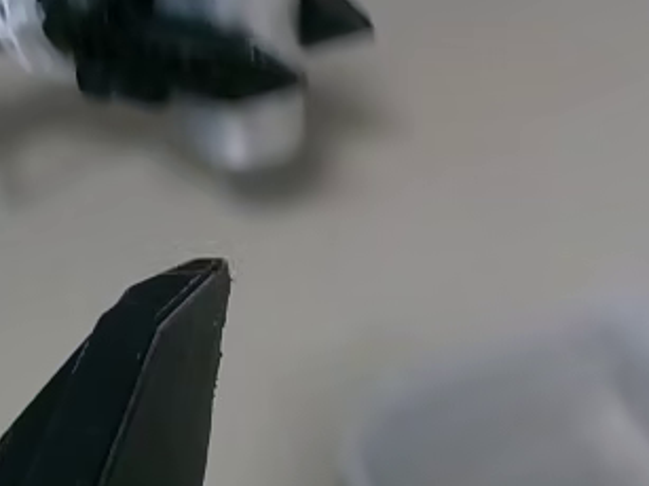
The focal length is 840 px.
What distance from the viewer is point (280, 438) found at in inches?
11.04

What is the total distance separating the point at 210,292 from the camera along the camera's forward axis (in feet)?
0.38

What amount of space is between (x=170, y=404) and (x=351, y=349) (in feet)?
0.70

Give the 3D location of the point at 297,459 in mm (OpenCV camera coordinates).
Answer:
(-9, 70, 273)

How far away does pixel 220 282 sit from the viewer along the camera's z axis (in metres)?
0.12

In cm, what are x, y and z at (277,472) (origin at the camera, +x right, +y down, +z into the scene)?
(-1.5, 7.3, 26.9)

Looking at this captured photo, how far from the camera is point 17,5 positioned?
0.34 m

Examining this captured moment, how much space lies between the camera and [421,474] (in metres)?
0.26

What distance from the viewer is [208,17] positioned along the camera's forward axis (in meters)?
0.32

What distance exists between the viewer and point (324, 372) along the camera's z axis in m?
0.30

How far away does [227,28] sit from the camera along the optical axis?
320 millimetres

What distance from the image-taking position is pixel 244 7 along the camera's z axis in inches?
12.54

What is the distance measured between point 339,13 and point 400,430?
7.18 inches

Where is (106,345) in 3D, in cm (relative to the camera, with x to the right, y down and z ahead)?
(-2.4, 1.1, 9.6)
